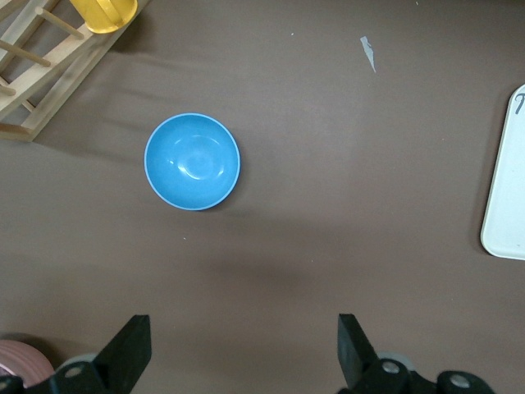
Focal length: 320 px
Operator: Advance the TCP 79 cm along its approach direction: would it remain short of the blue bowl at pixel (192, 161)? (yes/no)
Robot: No.
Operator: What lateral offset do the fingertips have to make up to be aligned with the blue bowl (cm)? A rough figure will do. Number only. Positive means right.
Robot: -10
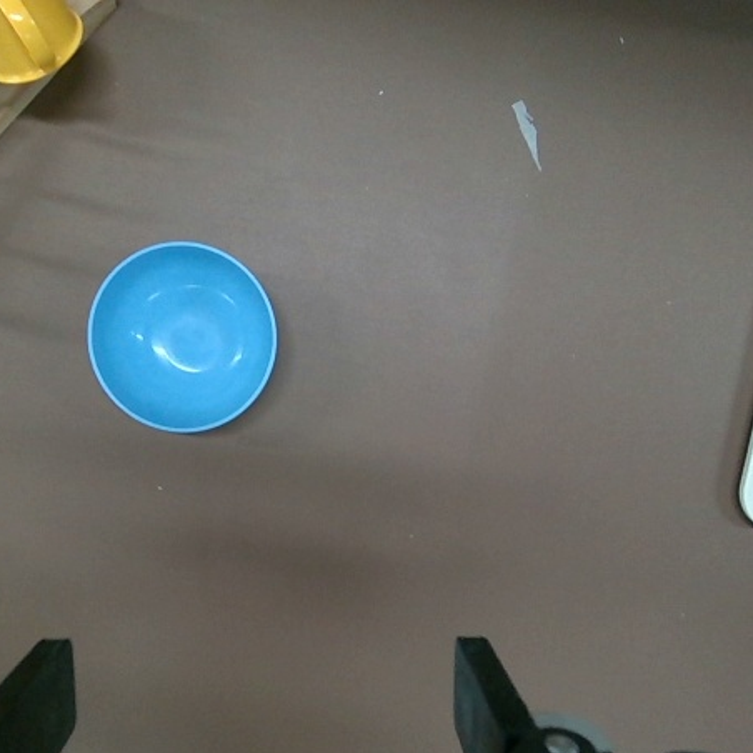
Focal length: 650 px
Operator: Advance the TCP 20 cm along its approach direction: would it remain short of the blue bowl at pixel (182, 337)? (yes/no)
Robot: Yes.
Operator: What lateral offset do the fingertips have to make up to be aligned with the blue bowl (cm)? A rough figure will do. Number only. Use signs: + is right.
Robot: -9
